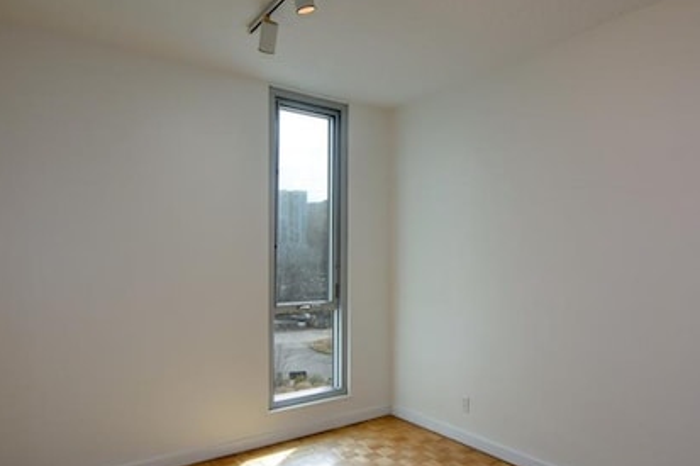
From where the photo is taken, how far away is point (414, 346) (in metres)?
4.28

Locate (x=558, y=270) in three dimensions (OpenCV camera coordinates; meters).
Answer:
(1.35, 0.24, 3.12)

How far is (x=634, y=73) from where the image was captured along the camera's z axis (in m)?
2.72

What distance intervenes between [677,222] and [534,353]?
1223mm

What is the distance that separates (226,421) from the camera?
360 centimetres

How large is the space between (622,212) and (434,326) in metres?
1.81

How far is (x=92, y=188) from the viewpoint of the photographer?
3.16 metres

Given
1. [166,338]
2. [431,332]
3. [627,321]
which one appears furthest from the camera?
[431,332]

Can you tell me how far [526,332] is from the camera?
10.8ft

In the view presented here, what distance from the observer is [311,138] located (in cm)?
423

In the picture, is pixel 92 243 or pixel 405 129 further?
pixel 405 129

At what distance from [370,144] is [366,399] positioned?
7.48 ft

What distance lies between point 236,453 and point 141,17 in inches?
116

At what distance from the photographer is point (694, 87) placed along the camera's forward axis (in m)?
2.47

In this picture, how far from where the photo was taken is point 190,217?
3.51 m

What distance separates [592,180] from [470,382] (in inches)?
68.9

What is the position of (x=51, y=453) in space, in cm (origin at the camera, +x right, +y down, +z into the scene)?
(-177, 132, 299)

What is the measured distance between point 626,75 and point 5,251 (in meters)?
3.70

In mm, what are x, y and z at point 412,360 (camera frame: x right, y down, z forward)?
(559, 1122, 4296)

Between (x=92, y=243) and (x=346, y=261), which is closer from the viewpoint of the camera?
(x=92, y=243)

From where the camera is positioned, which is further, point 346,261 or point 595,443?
point 346,261

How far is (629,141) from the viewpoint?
2743mm

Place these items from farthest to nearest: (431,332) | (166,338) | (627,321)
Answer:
(431,332) > (166,338) > (627,321)
